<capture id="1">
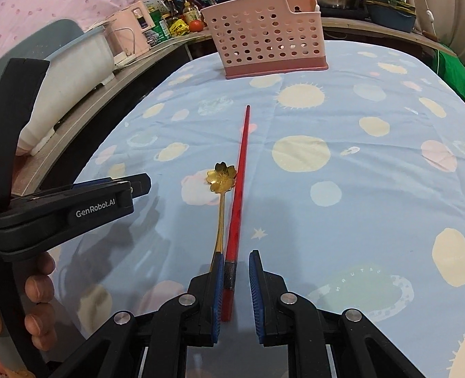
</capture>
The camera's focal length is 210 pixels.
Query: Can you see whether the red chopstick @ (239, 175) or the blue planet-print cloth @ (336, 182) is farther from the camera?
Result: Farther: the red chopstick
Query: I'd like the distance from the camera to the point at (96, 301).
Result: I'd say 144 millimetres.
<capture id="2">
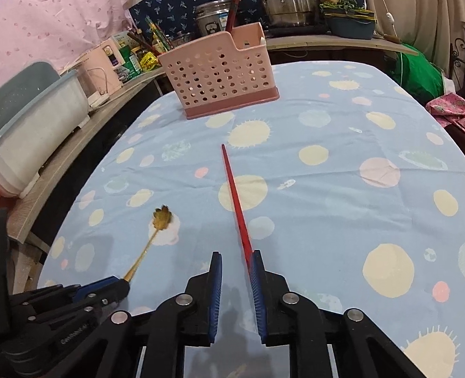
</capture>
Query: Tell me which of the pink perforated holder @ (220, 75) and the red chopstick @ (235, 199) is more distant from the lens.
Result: The pink perforated holder lies farther out.
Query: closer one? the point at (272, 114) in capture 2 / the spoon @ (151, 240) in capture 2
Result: The closer one is the spoon @ (151, 240) in capture 2.
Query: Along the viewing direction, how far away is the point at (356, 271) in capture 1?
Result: It's 109 millimetres away.
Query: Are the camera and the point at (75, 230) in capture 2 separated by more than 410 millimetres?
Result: nope
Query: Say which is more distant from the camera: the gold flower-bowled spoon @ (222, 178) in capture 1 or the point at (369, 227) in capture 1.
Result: The gold flower-bowled spoon @ (222, 178) in capture 1, I'd say.
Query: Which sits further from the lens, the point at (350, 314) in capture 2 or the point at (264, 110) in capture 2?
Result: The farther one is the point at (264, 110) in capture 2.
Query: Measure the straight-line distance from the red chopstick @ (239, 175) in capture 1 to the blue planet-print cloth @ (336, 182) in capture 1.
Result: Somewhere around 83 millimetres.
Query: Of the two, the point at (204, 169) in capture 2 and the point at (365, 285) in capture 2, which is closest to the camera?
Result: The point at (365, 285) in capture 2 is nearer.
